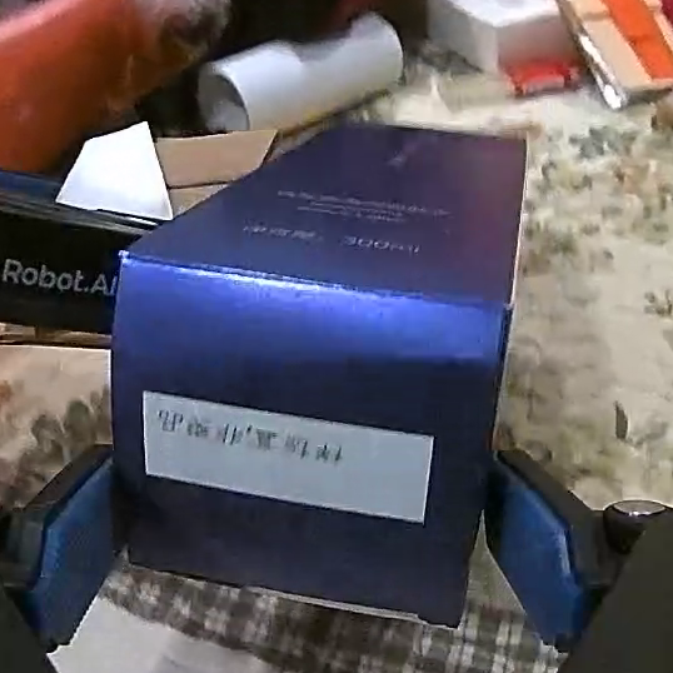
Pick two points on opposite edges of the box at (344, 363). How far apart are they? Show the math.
Actual size: about 4.7 cm
Opposite edges: (114, 334), (501, 384)
Apparent size = sqrt((501 - 114)^2 + (384 - 334)^2) = 390 px
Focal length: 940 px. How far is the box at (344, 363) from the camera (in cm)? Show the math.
Depth = focal length * actual size / apparent size = 940 * 4.7 / 390 = 11.3 cm
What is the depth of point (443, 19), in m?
0.506
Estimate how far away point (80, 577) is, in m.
0.102
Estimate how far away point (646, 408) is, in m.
0.275
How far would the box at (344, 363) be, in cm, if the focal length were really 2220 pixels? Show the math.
Depth = focal length * actual size / apparent size = 2220 * 4.7 / 390 = 26.8 cm
